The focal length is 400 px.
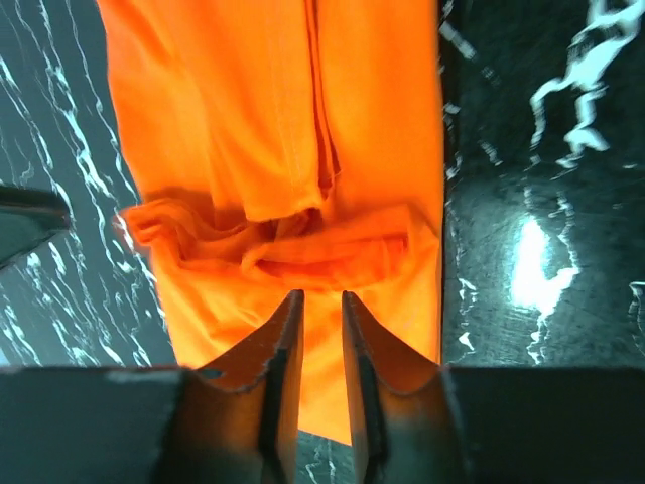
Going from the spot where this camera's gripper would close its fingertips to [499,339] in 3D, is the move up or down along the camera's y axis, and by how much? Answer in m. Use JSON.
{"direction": "down", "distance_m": 0.029}

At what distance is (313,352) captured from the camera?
0.238 meters

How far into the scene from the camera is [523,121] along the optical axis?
15.7 cm

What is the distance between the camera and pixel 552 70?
145 millimetres

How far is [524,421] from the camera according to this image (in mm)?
31

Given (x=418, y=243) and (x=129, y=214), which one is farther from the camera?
(x=129, y=214)

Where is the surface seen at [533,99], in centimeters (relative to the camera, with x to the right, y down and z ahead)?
(8.0, -5.7, 15.2)

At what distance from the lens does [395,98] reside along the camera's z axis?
0.160 metres

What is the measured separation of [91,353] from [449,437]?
1.734 ft

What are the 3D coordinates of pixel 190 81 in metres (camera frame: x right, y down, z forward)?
(-0.070, -0.086, 0.204)

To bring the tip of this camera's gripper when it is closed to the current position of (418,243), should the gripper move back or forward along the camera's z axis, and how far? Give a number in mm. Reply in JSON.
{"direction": "forward", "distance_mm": 30}

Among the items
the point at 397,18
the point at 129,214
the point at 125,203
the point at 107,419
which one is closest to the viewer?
the point at 107,419

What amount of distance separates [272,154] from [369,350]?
0.128m

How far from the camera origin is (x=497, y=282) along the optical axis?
7.57 inches

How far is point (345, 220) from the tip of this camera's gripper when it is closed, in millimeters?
58

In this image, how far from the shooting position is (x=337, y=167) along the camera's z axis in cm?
18.6

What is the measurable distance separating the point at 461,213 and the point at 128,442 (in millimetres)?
176

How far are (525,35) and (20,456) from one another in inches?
6.96

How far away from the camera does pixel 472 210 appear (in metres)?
0.182

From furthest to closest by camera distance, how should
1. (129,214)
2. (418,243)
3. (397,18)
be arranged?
(129,214), (418,243), (397,18)

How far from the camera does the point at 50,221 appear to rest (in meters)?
0.201

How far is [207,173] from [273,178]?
0.194 feet

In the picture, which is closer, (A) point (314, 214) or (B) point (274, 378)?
(B) point (274, 378)

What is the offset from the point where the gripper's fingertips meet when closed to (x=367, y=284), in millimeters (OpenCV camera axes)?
(22, 0, 46)

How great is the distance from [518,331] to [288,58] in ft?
0.559

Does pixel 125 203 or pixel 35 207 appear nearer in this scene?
pixel 35 207

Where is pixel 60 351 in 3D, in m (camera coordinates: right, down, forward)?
(-0.343, 0.136, 0.504)
